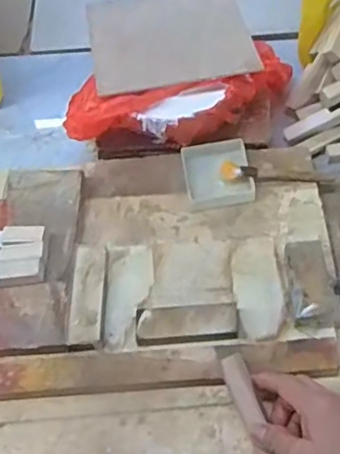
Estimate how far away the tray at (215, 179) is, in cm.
64.1
